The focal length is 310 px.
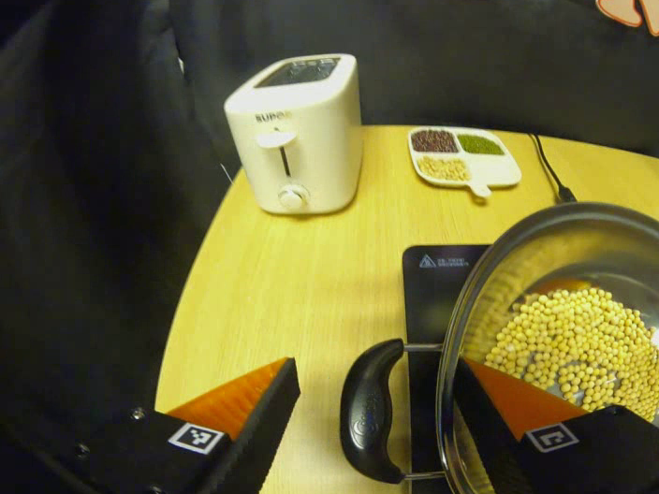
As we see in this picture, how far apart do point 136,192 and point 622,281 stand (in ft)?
1.994

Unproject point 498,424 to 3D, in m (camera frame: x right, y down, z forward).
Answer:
(0.057, 0.074, 0.077)

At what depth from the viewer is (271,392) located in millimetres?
112

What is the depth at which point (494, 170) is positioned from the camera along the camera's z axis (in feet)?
1.133

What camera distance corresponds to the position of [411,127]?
0.463 metres

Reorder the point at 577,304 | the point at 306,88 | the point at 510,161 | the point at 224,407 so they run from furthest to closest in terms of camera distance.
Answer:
the point at 510,161 > the point at 306,88 > the point at 577,304 > the point at 224,407

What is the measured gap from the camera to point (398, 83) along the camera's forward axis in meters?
0.435

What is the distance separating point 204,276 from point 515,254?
27.4 centimetres

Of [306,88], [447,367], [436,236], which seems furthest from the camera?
[436,236]

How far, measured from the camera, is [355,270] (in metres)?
0.277

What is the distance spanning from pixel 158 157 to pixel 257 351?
38.3cm

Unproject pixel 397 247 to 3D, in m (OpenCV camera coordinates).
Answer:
(0.067, 0.001, 0.291)

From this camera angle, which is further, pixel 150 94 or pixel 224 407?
pixel 150 94

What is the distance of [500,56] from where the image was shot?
344mm

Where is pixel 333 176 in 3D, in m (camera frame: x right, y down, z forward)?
(0.003, -0.083, 0.303)

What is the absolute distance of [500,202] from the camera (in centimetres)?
32.6

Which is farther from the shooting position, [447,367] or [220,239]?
[220,239]

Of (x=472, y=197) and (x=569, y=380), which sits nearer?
(x=569, y=380)

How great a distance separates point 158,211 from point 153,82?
0.787ft

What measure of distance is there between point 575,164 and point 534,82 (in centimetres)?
18.9

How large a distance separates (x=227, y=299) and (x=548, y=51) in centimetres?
63.6

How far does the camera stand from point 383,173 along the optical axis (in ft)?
1.240

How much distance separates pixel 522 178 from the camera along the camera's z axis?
1.157 feet
